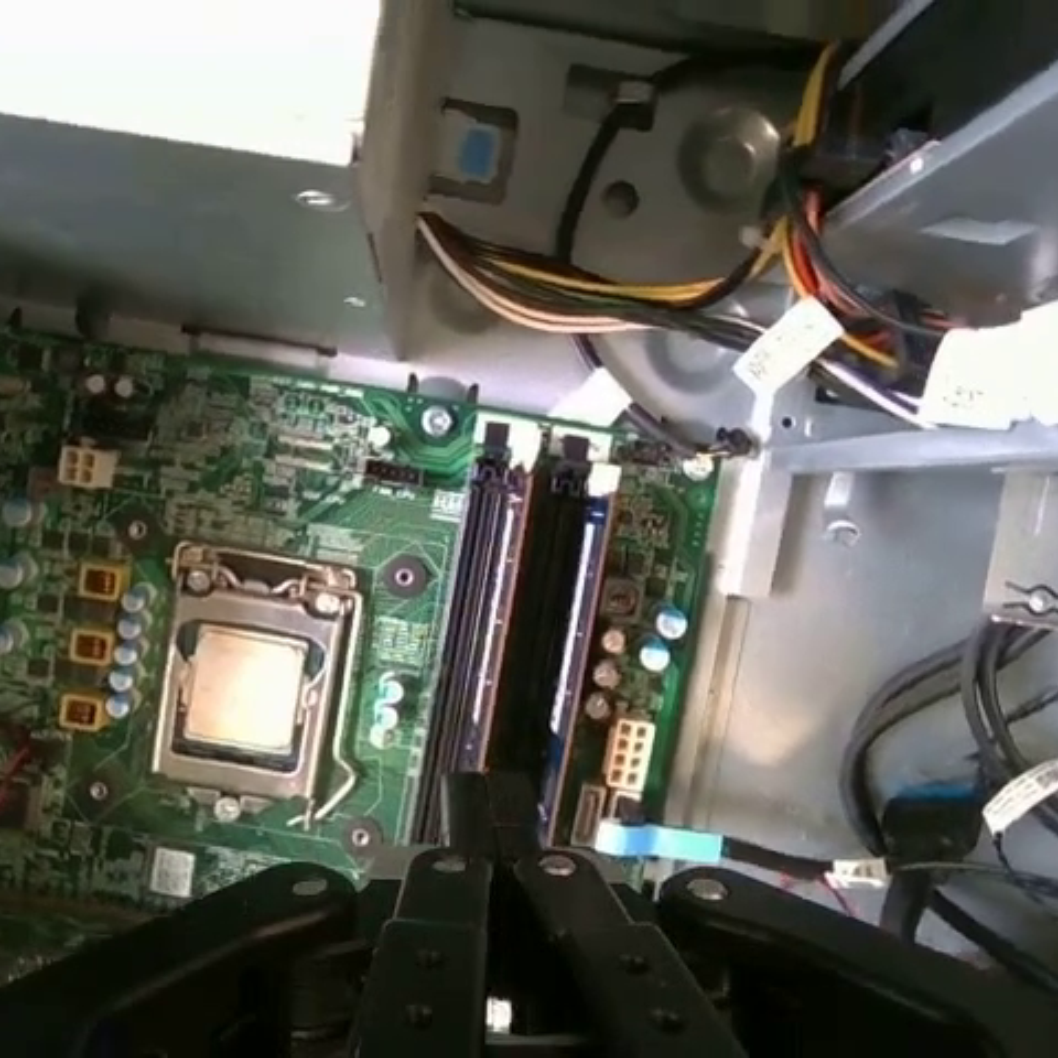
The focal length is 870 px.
> Would a gripper entering from the left border of the photo reach the processor socket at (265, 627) sooner than one entering from the right border?
yes
> To push the processor socket off the nearer of the photo's left and right edges, which side of it do I poke, right or left?
right
